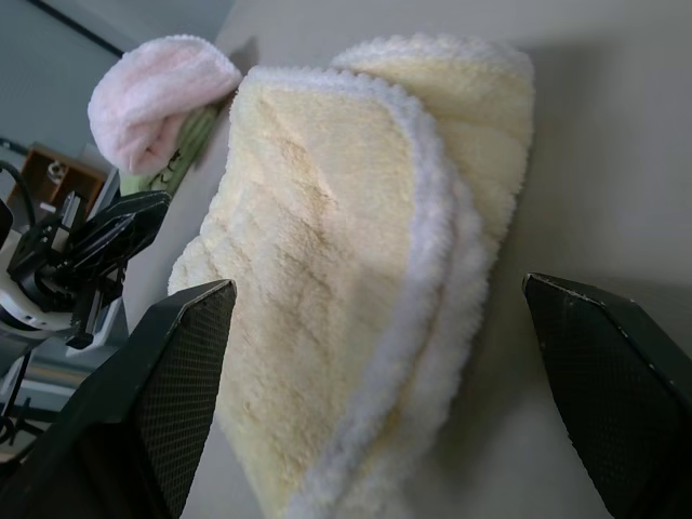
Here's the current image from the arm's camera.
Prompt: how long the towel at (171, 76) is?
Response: 14.6 cm

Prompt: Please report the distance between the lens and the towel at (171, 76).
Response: 38.3 cm

